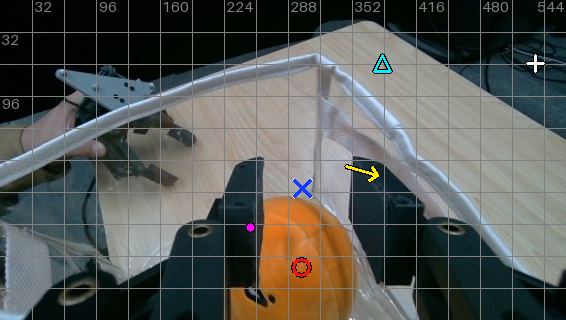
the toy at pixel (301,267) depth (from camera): 18.3 cm
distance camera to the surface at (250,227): 7.3 cm
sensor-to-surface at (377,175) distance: 9.0 cm
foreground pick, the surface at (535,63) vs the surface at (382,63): the surface at (382,63)
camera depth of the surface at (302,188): 37.7 cm
